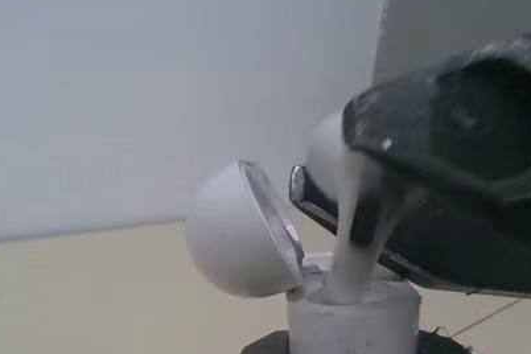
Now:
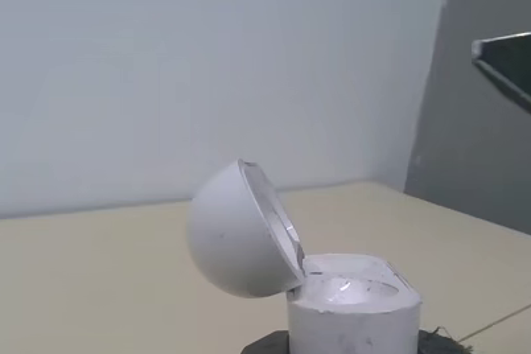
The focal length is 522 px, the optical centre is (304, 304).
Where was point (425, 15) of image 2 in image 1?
[360, 48]
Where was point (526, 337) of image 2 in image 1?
out of view
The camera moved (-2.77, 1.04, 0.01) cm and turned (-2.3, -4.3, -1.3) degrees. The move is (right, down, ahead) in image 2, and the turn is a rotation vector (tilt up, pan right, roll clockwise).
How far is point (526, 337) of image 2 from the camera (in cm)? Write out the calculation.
Same point in image 1: out of view, so can't triangulate
Depth by eye ≈ 40.5 cm
